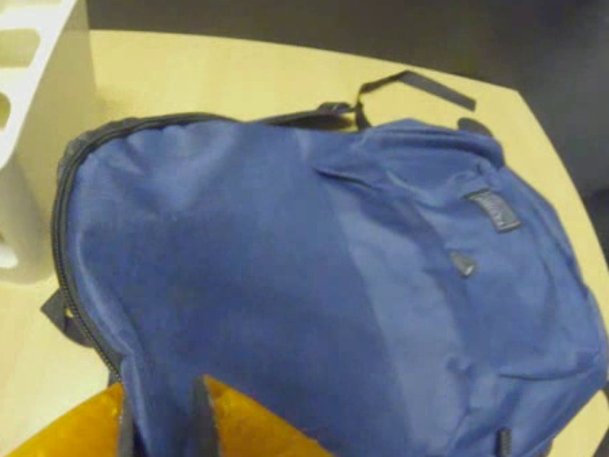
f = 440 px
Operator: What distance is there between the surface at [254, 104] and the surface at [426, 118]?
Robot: 9.5 inches
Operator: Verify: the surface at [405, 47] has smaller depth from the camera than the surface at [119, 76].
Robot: No
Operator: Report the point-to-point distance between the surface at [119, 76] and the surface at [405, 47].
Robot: 16.9 inches
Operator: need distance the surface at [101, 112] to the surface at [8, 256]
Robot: 10.1 inches
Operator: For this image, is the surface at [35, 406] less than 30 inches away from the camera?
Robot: Yes
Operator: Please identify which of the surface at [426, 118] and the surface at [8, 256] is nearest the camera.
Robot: The surface at [8, 256]
